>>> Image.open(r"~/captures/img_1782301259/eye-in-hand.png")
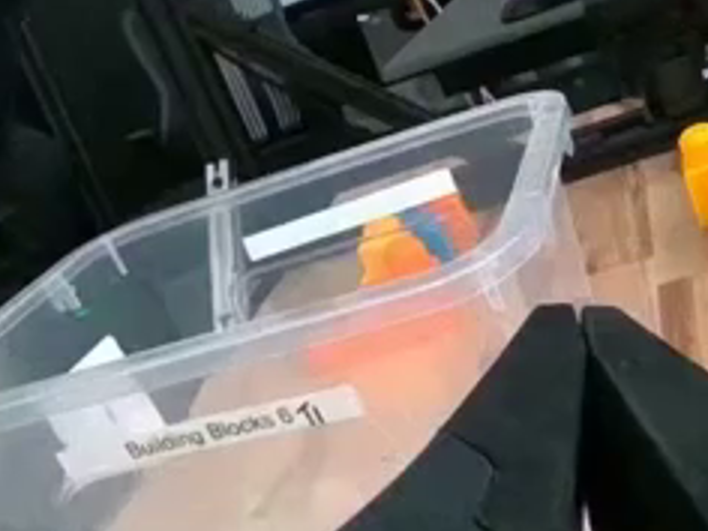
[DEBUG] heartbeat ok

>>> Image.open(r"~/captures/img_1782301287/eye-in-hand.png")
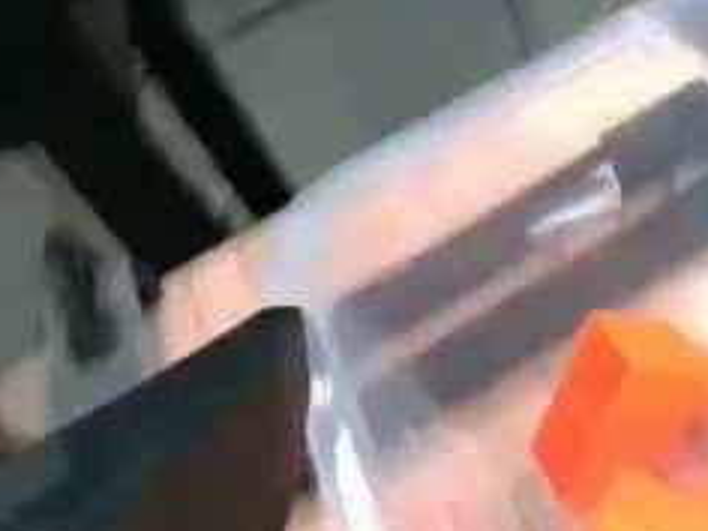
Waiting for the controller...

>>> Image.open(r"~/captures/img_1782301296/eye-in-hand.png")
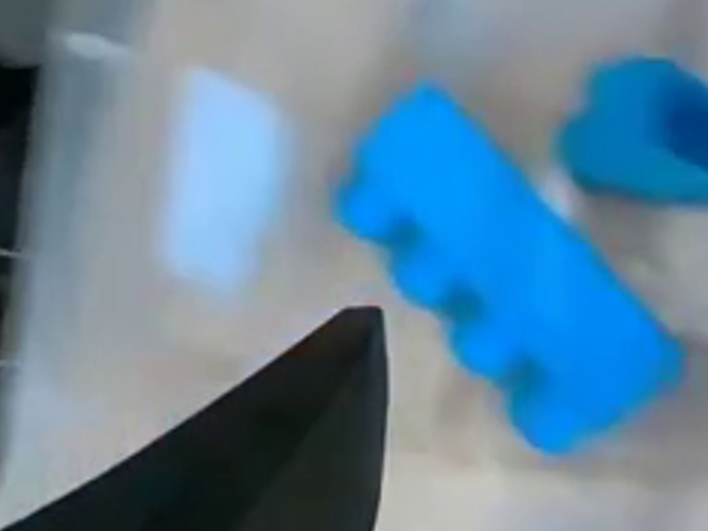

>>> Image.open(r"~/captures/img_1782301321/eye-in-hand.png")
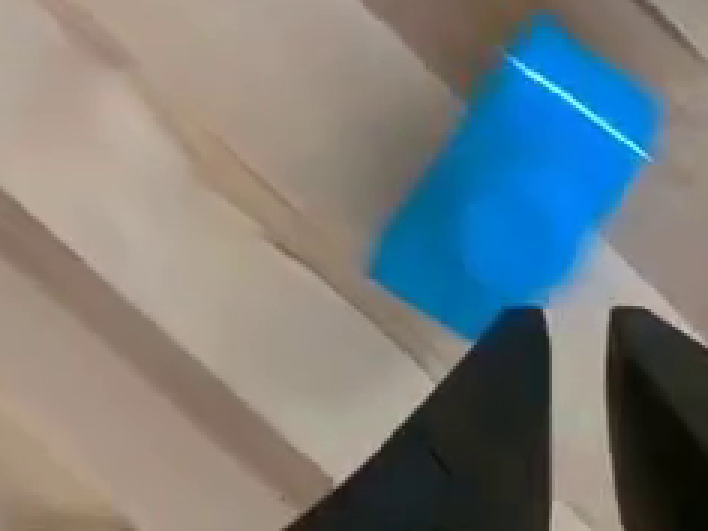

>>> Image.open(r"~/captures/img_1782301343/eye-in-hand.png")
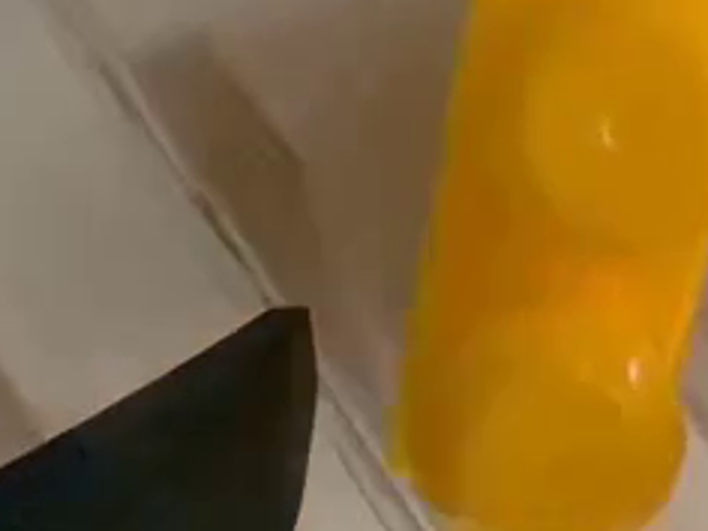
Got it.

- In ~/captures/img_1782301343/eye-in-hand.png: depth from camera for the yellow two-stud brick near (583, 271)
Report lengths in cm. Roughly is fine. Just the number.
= 9
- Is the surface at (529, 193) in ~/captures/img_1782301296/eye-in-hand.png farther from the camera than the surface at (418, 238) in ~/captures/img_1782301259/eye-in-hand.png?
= no
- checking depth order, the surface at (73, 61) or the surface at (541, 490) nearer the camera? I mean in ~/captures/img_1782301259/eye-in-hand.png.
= surface at (541, 490)
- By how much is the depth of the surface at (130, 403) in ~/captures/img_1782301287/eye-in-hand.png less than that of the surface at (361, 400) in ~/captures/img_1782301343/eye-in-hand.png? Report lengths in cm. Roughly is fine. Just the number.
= 7
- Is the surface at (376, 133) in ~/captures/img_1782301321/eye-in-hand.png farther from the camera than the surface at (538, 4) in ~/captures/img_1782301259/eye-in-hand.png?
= no
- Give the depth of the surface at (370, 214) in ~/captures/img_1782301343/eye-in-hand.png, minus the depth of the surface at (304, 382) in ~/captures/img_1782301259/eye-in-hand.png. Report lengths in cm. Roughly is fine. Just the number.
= -17
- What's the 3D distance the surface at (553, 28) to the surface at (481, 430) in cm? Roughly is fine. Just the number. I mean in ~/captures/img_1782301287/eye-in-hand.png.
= 190
